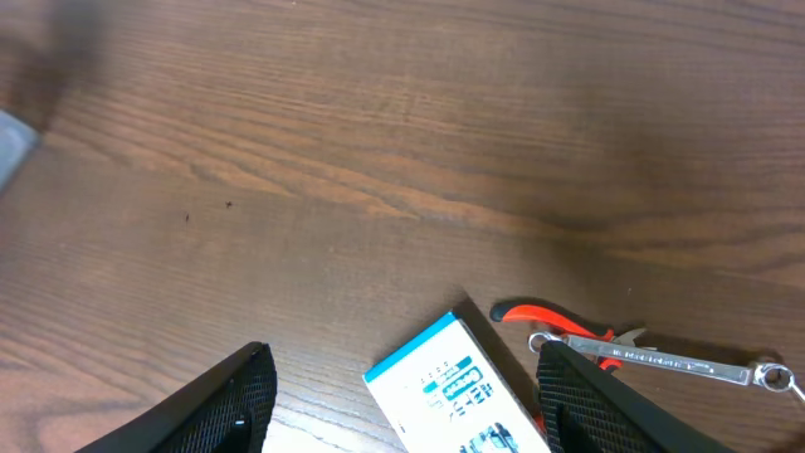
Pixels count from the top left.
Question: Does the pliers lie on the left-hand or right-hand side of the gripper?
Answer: right

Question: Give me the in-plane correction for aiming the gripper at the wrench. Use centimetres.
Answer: right: 24.2 cm, then down: 12.8 cm

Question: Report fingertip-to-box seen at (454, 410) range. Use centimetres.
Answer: ~18.2 cm

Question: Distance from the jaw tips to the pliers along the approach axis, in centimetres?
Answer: ~16.5 cm

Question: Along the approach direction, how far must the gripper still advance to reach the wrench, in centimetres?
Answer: ~13.0 cm

